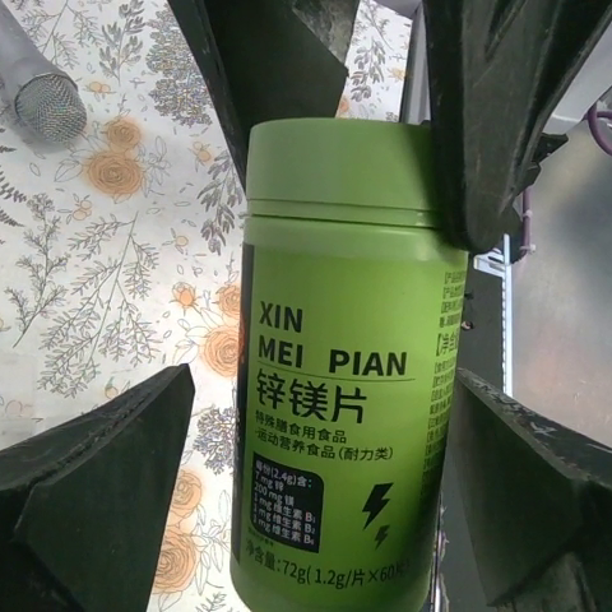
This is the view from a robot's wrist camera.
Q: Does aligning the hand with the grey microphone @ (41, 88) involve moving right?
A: no
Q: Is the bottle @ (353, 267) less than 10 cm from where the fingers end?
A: yes
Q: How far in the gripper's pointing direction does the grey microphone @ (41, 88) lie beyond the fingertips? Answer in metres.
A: 0.296 m
